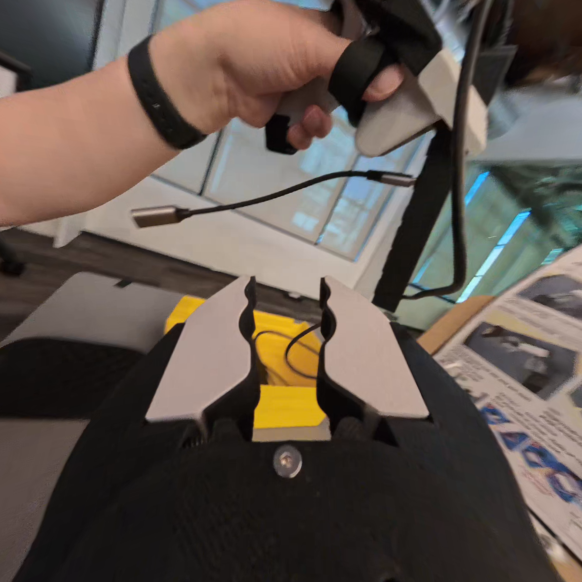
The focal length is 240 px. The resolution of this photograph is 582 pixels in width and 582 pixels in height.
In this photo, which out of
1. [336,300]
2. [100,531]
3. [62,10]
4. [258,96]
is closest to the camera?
[100,531]

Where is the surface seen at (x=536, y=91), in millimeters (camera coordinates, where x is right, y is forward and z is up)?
(2459, 2441, 1992)

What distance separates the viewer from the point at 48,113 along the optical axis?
0.171 meters

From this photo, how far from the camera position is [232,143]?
8.177 feet

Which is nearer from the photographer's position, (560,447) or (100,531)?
(100,531)

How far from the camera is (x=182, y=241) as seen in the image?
8.743 ft

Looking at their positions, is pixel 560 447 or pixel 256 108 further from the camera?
pixel 560 447

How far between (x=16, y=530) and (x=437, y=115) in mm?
435

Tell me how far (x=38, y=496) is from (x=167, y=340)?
0.295 meters

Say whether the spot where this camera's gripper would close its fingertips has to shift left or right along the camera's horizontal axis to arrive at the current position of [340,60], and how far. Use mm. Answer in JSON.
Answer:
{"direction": "right", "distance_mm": 28}

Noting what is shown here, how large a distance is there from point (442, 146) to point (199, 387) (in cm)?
18.3

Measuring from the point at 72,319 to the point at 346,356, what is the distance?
53.0 centimetres

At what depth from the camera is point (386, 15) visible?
0.118 metres

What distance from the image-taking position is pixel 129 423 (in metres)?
0.061

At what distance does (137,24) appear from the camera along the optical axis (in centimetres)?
188.8

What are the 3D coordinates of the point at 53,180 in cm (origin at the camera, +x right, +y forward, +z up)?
(-18.5, 19.0, 8.6)

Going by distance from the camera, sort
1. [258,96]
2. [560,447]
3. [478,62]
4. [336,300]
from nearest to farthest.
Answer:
[336,300]
[478,62]
[258,96]
[560,447]

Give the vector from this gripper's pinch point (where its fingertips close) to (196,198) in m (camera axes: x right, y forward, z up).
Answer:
(-0.982, 2.388, 0.954)

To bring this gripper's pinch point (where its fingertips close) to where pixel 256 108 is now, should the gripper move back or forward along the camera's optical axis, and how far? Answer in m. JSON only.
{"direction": "forward", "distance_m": 0.036}

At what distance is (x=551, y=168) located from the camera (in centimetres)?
283.0

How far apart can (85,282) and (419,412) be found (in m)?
0.676

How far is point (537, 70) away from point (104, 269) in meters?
4.543

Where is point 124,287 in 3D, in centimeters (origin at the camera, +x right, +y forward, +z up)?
(-39.5, 57.9, 0.8)

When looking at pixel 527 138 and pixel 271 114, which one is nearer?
pixel 271 114

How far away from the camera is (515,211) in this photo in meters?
4.342

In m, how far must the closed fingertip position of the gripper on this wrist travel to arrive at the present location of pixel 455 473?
0.110

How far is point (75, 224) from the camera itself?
84.51 inches
